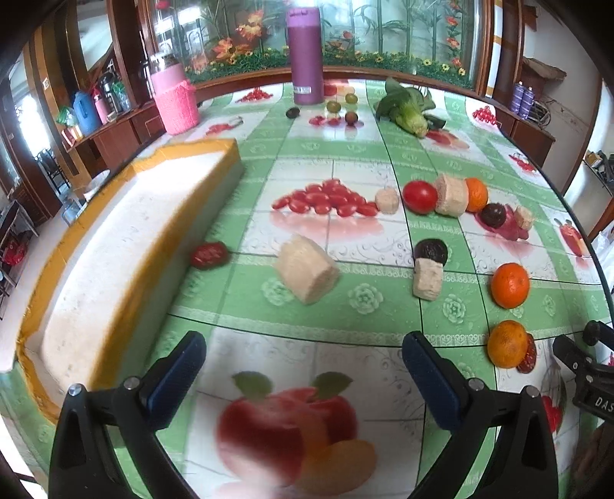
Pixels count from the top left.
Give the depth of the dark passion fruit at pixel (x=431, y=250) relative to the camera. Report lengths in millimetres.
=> 147 millimetres
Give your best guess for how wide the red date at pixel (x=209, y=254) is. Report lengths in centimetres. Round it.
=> 2 centimetres
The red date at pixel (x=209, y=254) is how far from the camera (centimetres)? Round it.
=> 16 centimetres
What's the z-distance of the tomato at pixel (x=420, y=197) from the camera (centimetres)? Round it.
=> 17 centimetres
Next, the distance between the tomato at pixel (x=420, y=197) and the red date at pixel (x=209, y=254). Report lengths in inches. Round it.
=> 7 inches
